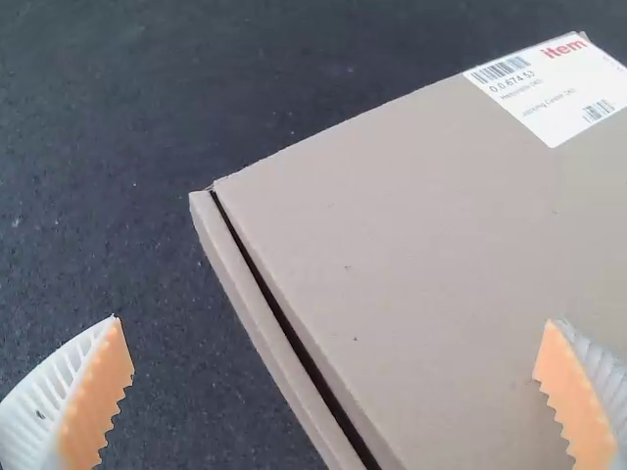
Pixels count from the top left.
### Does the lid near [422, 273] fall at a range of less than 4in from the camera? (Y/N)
N

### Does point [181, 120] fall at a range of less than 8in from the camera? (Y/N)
N

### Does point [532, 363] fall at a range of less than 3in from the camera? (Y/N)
N

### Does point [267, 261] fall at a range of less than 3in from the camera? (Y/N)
N

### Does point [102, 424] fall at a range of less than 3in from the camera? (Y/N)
N

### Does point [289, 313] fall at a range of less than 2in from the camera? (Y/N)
N

